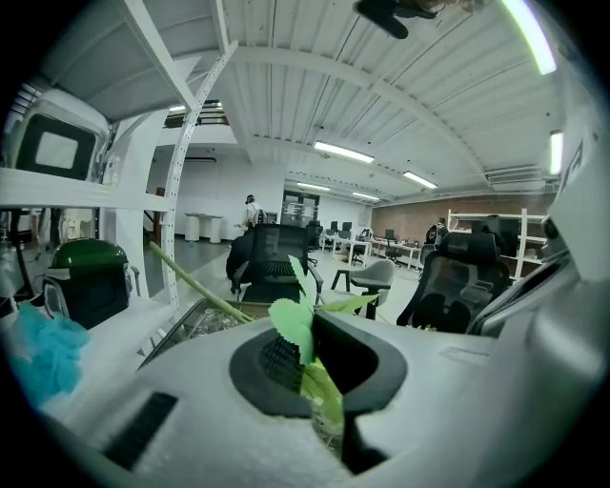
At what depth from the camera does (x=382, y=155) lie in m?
2.842

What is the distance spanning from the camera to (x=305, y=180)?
176.38 inches

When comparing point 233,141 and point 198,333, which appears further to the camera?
point 233,141

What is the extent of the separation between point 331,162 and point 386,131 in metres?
1.758

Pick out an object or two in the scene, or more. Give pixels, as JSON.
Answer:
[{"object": "long bare stem", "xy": [201, 290]}]

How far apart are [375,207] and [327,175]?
233.7cm

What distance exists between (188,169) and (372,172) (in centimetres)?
534.6

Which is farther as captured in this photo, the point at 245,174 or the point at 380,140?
the point at 245,174

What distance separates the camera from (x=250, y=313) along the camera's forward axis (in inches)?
18.98

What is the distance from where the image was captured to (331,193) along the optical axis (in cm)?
456.6

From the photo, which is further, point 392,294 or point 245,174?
point 245,174

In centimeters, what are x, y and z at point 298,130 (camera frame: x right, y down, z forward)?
(-19.9, -221.9, 243.5)

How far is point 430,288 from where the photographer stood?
0.700 metres

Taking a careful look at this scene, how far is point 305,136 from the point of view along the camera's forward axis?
2.657 meters

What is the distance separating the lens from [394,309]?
181.6 cm

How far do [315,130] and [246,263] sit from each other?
277.9 centimetres

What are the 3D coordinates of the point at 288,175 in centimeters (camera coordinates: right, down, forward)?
(-65.9, -211.8, 436.7)

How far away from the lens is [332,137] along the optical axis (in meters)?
2.561
